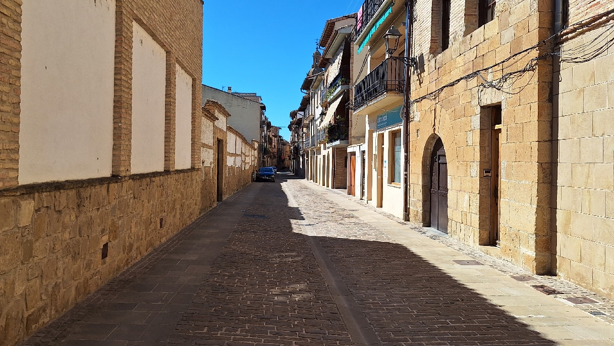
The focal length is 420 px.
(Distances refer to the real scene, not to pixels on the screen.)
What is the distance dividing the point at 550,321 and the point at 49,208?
17.6ft

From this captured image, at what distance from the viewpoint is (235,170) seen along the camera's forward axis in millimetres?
24698

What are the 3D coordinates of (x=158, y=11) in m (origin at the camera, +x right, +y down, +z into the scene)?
(-2.89, -3.13, 7.90)

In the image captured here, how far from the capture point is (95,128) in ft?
17.9

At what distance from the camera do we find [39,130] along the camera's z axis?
4.09 metres

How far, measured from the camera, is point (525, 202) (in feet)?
22.2

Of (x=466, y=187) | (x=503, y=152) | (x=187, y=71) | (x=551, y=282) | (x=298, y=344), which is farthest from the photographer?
(x=187, y=71)

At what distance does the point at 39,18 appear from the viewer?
4031 millimetres

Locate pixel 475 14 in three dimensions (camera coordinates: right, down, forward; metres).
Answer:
(3.52, -3.33, 8.84)

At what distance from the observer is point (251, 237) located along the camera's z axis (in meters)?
9.46

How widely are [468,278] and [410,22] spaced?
8.35 metres

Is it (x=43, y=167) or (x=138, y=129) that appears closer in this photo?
(x=43, y=167)

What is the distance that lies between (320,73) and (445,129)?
27.9 meters

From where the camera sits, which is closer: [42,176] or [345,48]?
[42,176]

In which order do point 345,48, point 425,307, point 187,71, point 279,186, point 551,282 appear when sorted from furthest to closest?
point 279,186 → point 345,48 → point 187,71 → point 551,282 → point 425,307

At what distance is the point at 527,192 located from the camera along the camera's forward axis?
6.70m

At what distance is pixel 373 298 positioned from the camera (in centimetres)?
534

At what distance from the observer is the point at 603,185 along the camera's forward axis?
215 inches

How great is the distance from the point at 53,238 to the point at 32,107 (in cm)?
134

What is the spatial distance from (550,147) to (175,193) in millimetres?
7394

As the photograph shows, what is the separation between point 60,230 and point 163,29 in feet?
17.5

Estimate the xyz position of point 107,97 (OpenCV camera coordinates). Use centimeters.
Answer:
(-287, -109, 585)

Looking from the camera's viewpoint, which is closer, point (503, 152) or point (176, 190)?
point (503, 152)
